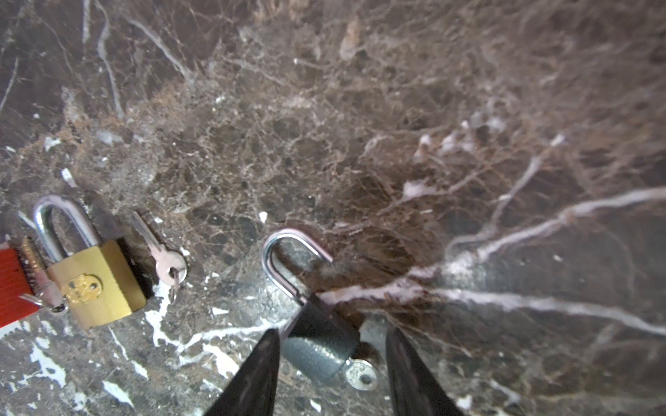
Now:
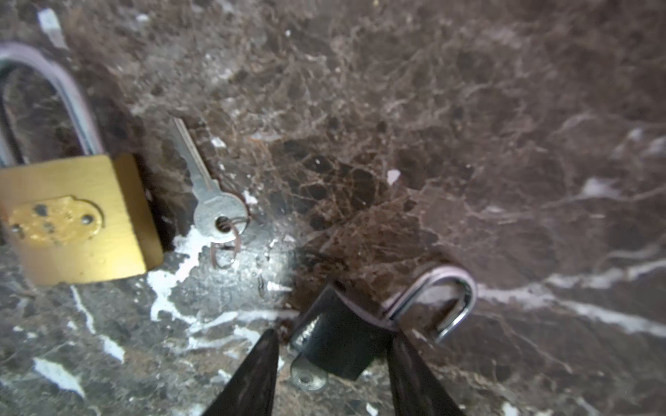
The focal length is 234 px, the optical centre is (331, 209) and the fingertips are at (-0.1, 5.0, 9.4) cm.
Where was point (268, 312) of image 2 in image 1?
[219, 331]
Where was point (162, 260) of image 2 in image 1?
[145, 303]
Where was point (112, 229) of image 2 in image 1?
[107, 289]
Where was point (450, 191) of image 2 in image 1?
[305, 218]
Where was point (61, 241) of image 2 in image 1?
[84, 301]
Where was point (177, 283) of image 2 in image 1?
[162, 318]
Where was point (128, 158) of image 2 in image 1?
[112, 243]
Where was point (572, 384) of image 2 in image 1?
[478, 367]
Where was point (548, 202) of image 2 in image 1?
[380, 209]
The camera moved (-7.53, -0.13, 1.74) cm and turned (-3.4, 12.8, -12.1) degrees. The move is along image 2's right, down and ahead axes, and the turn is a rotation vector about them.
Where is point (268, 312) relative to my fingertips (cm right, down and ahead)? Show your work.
Same point in image 1: (219, 331)
Lens distortion: small
With the camera's turn undone = (219, 331) rotated by (3.4, -12.8, 12.1) degrees = (124, 297)
Parallax in x = 124 − 268 = -144 px
Pixels from centre = 124 − 331 = -207 px
Depth = (focal length × move right − pixels from centre × move ahead) ÷ parallax = (234 × (-7.53) − (-207) × 1.74) ÷ (-144) = (-1762.02 − (-360.18)) ÷ (-144) = -1401.84 ÷ (-144) = 9.7 cm
Right of the camera ≈ -2.6 cm
Down from the camera ≈ 4.1 cm
Offset = (right, down, depth) − fingertips = (-2.6, 4.1, 9.7) − (-0.1, 5.0, 9.4) = (-2.5, -0.9, 0.3) cm
Between the fingers? maybe
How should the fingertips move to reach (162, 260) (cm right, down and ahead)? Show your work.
Same point in image 1: (145, 303)
Lens distortion: small
With the camera's turn undone = (145, 303) rotated by (3.4, -12.8, 12.1) degrees = (25, 253)
Parallax in x = 25 − 162 = -137 px
Pixels from centre = 25 − 331 = -306 px
Depth = (focal length × move right − pixels from centre × move ahead) ÷ parallax = (234 × (-7.53) − (-306) × 1.74) ÷ (-137) = (-1762.02 − (-532.44)) ÷ (-137) = -1229.58 ÷ (-137) = 9.0 cm
Right of the camera = (x − centre x) × depth ÷ focal length = (162 − 331) × 9.0 ÷ 234 = -6.5 cm
Down from the camera = (y − centre y) × depth ÷ focal length = (260 − 209) × 9.0 ÷ 234 = 2.0 cm
Offset = (right, down, depth) − fingertips = (-6.5, 2.0, 9.0) − (-0.1, 5.0, 9.4) = (-6.4, -3.0, -0.4) cm
Between the fingers? no
